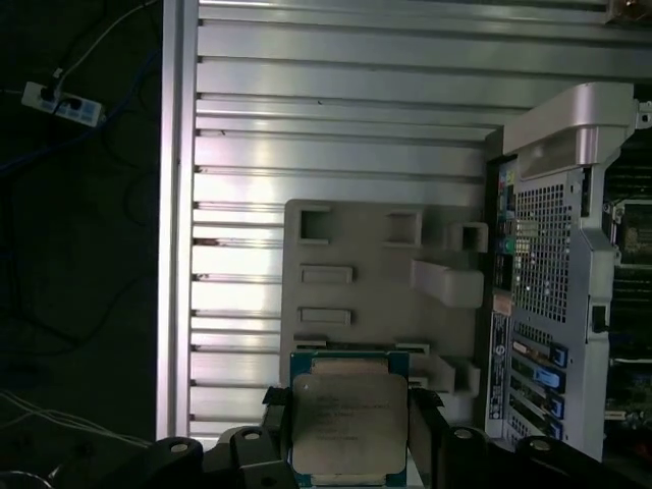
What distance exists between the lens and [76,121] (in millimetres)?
1194

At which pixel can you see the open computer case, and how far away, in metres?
(550,264), 0.336 metres

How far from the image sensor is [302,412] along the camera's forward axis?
142 mm

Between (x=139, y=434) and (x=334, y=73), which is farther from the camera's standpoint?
(x=139, y=434)

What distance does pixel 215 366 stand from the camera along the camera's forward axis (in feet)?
1.471

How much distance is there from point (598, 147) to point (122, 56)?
4.361 ft

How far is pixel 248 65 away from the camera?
0.436 meters

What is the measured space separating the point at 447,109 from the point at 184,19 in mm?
301

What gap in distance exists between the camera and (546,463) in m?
0.094

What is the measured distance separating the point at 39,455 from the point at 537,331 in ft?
5.025

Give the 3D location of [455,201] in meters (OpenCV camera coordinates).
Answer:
(0.144, -0.054, 0.447)

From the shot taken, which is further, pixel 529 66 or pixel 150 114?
pixel 150 114

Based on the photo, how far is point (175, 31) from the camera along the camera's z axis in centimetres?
42.7

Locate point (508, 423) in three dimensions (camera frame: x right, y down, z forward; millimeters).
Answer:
(198, 188, 432)

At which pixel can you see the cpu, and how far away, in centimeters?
(348, 413), 14.2 centimeters

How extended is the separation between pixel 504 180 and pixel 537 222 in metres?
0.077

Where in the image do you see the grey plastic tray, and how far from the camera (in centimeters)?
(346, 256), 43.9 centimeters

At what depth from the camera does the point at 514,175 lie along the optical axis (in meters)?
0.398

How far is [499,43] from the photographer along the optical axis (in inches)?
17.32

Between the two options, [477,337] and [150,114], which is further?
[150,114]
